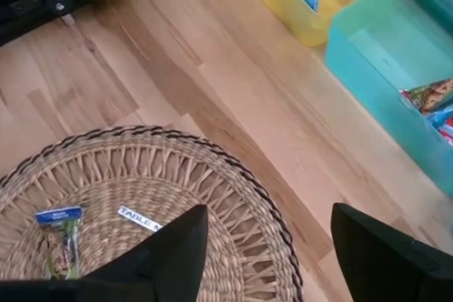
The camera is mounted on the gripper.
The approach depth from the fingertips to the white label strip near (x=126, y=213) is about 7.5 in.
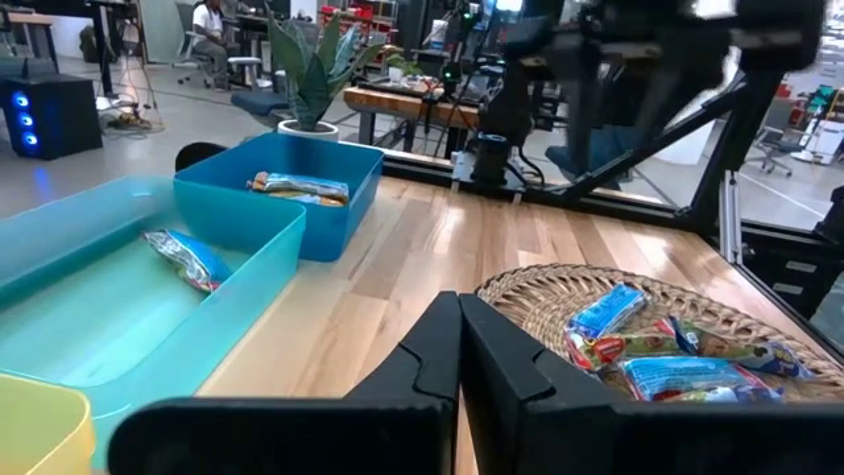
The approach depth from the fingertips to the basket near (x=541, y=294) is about 12.2 in.
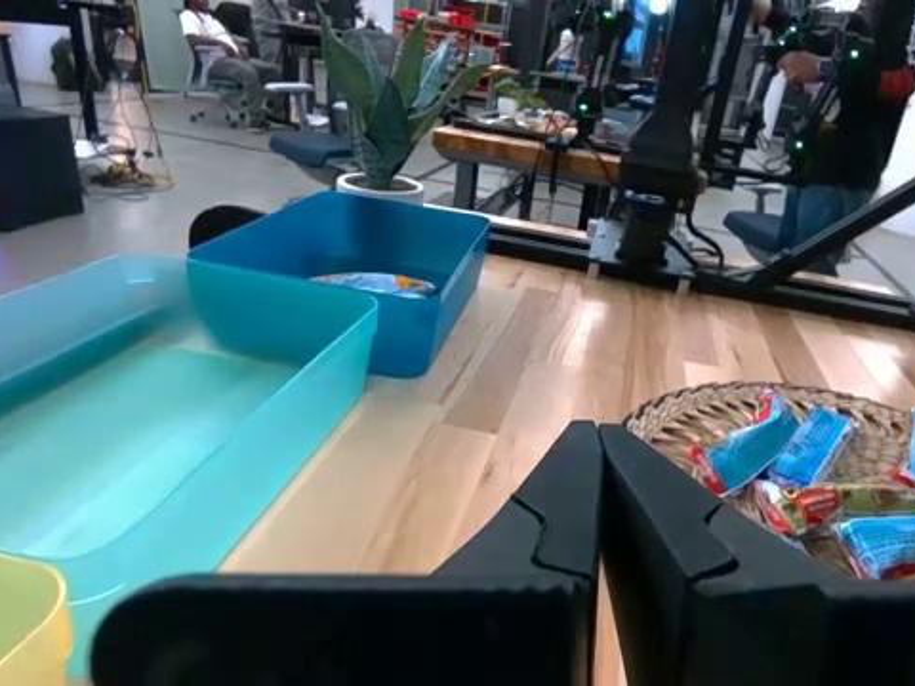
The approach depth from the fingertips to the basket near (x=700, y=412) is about 12.8 in.
